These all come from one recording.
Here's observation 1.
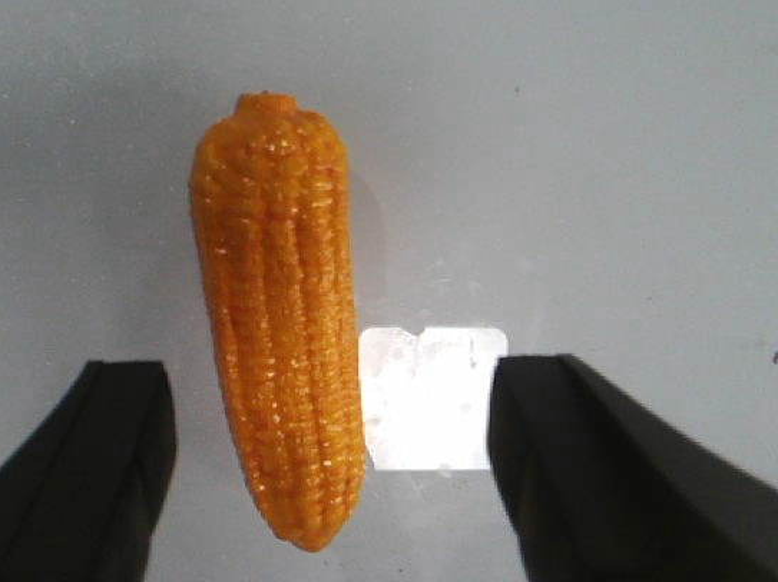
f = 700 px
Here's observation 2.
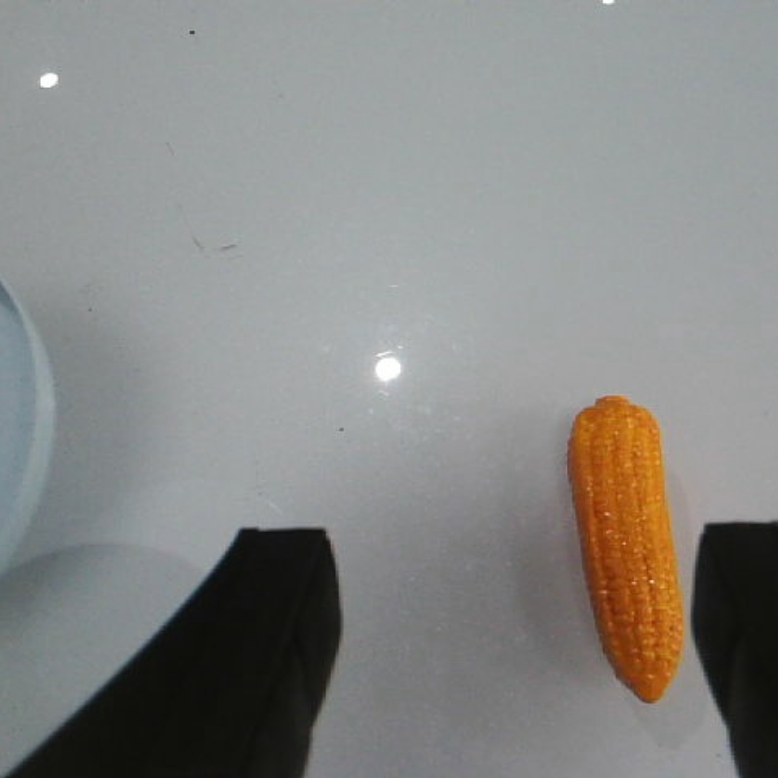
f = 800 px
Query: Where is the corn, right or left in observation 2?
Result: right
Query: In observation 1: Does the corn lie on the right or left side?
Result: left
